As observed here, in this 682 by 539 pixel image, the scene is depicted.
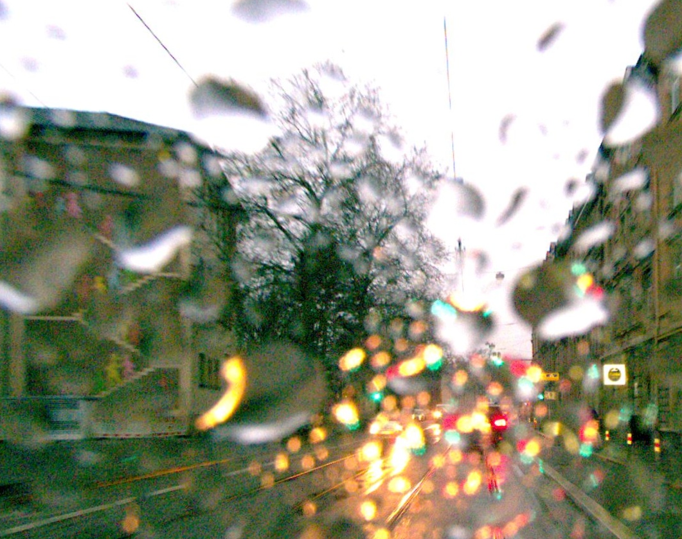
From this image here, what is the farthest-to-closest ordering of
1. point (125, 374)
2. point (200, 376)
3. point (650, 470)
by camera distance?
1. point (200, 376)
2. point (125, 374)
3. point (650, 470)

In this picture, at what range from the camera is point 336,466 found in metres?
16.1

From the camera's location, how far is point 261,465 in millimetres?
17082

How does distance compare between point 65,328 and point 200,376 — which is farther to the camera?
point 200,376

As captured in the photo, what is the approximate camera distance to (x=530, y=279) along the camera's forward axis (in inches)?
1715

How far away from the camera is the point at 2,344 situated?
27.0 metres

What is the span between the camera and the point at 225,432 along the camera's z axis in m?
38.0

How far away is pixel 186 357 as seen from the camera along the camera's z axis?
30.7m

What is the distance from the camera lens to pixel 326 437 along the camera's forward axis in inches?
1291

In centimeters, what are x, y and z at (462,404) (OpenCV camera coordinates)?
(448, 482, 2229)

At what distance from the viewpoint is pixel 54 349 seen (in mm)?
31180

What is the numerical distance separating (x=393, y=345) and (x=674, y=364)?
46.2 meters

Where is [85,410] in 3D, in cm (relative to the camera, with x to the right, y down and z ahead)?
(-1000, 577, 2720)

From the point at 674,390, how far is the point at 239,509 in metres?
17.0

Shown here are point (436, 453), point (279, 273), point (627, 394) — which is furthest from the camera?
point (627, 394)

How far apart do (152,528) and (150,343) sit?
2392 cm

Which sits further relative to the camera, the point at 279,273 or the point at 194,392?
the point at 194,392

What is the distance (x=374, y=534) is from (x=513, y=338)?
38.2 meters

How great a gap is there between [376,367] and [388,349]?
2205 millimetres

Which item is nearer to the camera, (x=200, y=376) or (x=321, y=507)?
(x=321, y=507)

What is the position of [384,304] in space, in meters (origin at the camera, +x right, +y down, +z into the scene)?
(2.69, 1.96, 36.49)

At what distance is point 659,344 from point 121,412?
863 inches

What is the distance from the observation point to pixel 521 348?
4333 centimetres
